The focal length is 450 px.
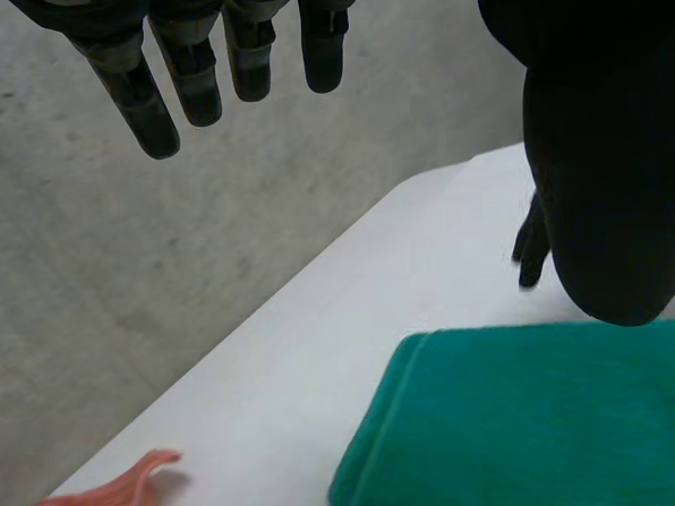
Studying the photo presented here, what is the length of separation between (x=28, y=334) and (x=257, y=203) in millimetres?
374

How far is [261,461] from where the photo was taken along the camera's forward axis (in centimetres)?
38.1

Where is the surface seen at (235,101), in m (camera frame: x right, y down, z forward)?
(-0.170, -0.251, 0.738)

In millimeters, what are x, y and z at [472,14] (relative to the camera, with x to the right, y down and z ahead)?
(370, -655, 1217)

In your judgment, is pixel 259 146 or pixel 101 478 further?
pixel 259 146

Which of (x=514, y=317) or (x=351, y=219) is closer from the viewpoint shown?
(x=514, y=317)

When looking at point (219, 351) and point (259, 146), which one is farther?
point (259, 146)

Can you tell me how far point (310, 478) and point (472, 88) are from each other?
44.28 inches

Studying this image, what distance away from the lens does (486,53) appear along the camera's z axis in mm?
1247

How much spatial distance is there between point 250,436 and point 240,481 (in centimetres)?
5.4

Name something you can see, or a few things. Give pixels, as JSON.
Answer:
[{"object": "towel", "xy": [541, 438]}]

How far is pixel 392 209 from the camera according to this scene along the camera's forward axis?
826 millimetres

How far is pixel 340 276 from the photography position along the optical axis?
66.7 cm

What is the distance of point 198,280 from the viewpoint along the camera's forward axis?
2.237 ft

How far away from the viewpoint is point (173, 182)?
2.187 feet

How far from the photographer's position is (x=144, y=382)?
0.620 meters

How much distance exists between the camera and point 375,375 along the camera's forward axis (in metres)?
0.407

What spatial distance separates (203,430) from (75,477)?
8.29 inches
